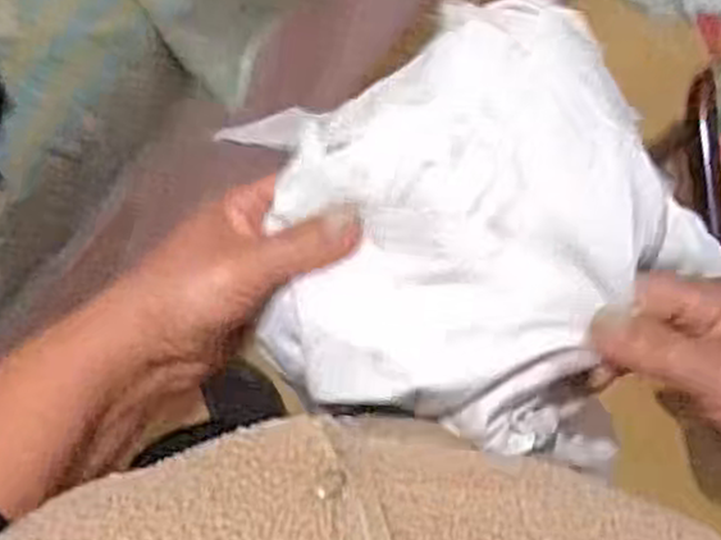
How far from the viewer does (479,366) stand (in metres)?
0.393

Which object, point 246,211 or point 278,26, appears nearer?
point 246,211

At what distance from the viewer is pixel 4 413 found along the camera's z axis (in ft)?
1.249

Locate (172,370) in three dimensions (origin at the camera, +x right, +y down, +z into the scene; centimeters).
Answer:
(-8.6, 4.6, 41.7)

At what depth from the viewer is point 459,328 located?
1.297 ft

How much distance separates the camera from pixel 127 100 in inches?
28.94

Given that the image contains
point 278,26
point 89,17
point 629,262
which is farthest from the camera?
point 278,26

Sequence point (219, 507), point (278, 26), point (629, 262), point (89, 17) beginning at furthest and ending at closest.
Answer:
point (278, 26)
point (89, 17)
point (629, 262)
point (219, 507)

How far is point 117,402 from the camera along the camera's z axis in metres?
0.400

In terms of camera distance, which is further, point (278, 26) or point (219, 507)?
point (278, 26)

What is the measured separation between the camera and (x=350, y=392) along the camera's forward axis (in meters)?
0.405

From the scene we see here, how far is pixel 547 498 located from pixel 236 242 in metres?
0.190

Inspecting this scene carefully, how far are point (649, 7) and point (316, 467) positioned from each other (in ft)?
4.707

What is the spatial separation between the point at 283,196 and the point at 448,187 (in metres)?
0.081

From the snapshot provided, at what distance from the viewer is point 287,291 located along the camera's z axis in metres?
0.417

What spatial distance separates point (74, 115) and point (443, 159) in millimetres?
400

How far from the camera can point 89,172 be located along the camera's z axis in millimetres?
748

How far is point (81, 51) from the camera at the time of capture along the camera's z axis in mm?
676

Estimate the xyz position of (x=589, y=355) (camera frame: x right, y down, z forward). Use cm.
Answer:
(10.0, 3.8, 39.8)

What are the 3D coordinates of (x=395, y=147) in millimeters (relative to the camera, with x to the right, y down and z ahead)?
(15, -53, 405)

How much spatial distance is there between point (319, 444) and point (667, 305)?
0.180 meters

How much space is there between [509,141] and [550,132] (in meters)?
0.018
